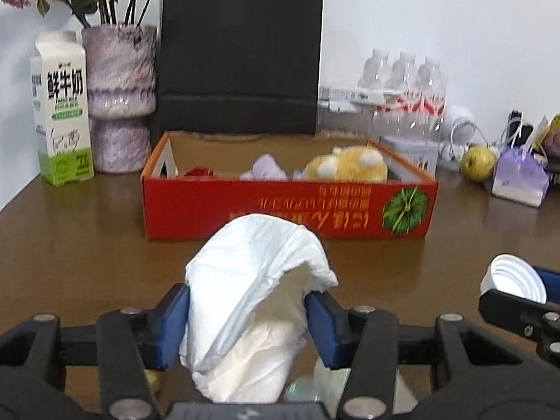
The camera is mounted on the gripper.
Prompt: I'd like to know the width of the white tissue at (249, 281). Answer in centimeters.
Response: It's about 4.7 centimeters across.

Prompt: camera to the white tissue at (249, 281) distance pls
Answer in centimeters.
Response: Around 13.7 centimeters.

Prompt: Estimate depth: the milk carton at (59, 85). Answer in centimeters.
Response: 52.9 centimeters from the camera.

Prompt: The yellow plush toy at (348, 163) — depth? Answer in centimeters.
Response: It's roughly 45.5 centimeters from the lens.

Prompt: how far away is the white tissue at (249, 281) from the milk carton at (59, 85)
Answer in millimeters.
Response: It's about 518 millimeters.

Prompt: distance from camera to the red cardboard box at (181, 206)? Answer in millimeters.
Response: Roughly 406 millimeters.

